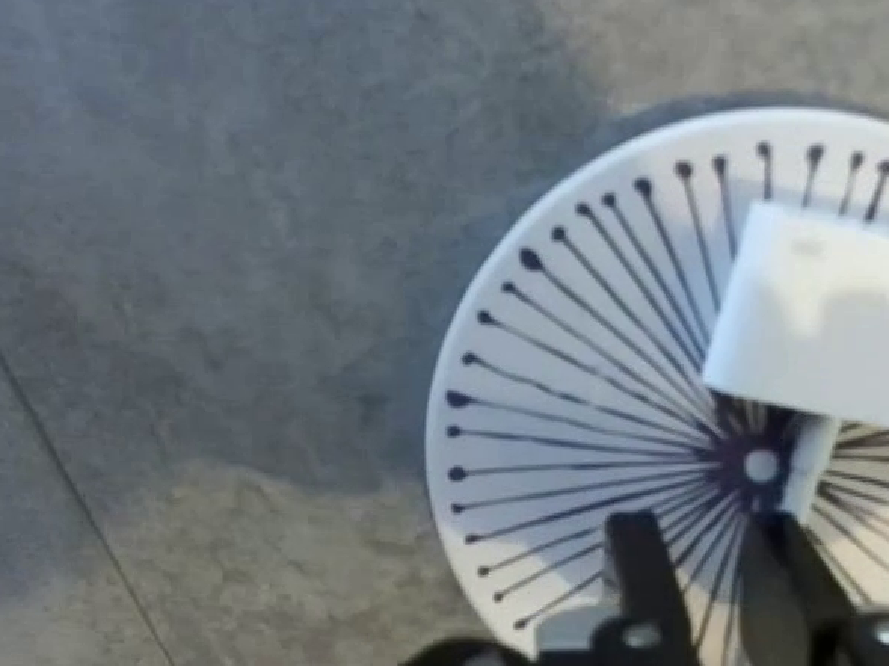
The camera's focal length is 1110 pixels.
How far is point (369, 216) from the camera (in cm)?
16.8
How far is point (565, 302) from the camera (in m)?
0.161
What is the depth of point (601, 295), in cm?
16.1
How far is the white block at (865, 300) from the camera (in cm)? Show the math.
True size: about 2.5 cm
Opposite edges: (839, 417), (881, 234)
Size in pixels = sqrt((881 - 839)^2 + (417 - 234)^2) = 188 px
Distance = focal length * true size / size in pixels = 1110 * 2.5 / 188 = 14.8 cm
